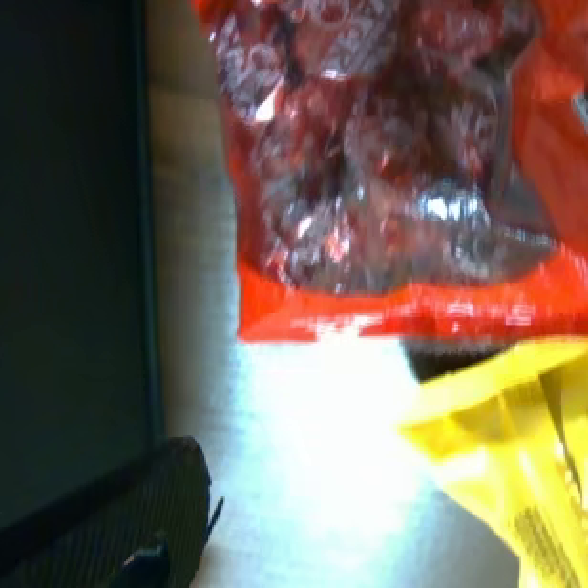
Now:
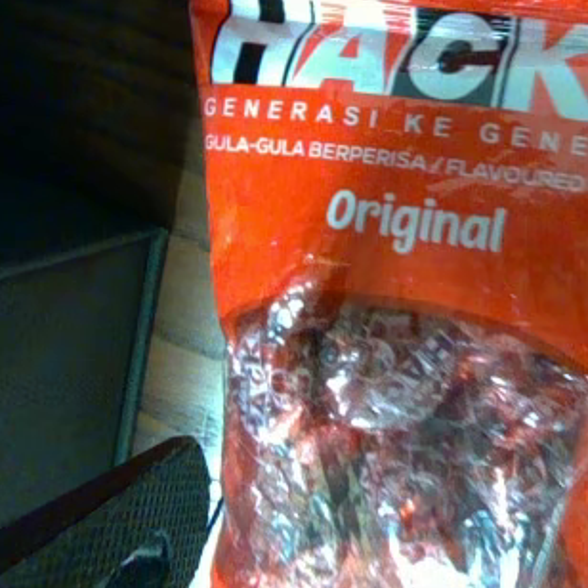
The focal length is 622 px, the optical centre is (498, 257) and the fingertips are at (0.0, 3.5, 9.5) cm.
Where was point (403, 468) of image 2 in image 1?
[377, 121]
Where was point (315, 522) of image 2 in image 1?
[311, 182]
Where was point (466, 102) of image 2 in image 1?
out of view
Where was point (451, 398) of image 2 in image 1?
[404, 34]
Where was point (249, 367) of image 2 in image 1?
[231, 55]
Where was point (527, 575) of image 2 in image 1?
[495, 206]
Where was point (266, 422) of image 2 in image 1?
[254, 103]
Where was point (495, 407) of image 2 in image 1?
[442, 34]
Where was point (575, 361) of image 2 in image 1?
out of view
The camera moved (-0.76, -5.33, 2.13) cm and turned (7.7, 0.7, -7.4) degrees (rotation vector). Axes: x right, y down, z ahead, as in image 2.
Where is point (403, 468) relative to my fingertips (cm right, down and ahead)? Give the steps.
Same point in image 1: (377, 121)
Lens distortion: small
Corrected for the turn = (377, 121) rotated by (-7.7, -0.7, 7.4) degrees = (385, 192)
Parallax in y = 192 - 468 = -276 px
Pixels from centre = 192 - 257 = -65 px
Depth = (focal length * move down - pixels from centre * move ahead) / parallax = (622 * (-5.33) - (-65) * 2.13) / (-276) = (-3315.26 - (-138.45)) / (-276) = -3176.81 / (-276) = 11.5 cm
Right of the camera = (x - centre x) * depth / focal length = (403 - 498) * 11.5 / 622 = -1.8 cm
Down from the camera = (y - centre y) * depth / focal length = (468 - 257) * 11.5 / 622 = 3.9 cm
Offset = (right, down, depth) - fingertips = (-1.8, 3.9, 11.5) - (0.0, 3.5, 9.5) = (-1.8, 0.4, 2.0) cm
Between the fingers? no
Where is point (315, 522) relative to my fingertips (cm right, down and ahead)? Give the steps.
Same point in image 1: (311, 182)
Lens distortion: small
Corrected for the turn = (311, 182) rotated by (-7.7, -0.7, 7.4) degrees = (310, 242)
Parallax in y = 242 - 522 = -280 px
Pixels from centre = 242 - 257 = -15 px
Depth = (focal length * move down - pixels from centre * move ahead) / parallax = (622 * (-5.33) - (-15) * 2.13) / (-280) = (-3315.26 - (-31.95)) / (-280) = -3283.31 / (-280) = 11.7 cm
Right of the camera = (x - centre x) * depth / focal length = (315 - 498) * 11.7 / 622 = -3.4 cm
Down from the camera = (y - centre y) * depth / focal length = (522 - 257) * 11.7 / 622 = 5.0 cm
Offset = (right, down, depth) - fingertips = (-3.4, 5.0, 11.7) - (0.0, 3.5, 9.5) = (-3.4, 1.5, 2.2) cm
Between the fingers? no
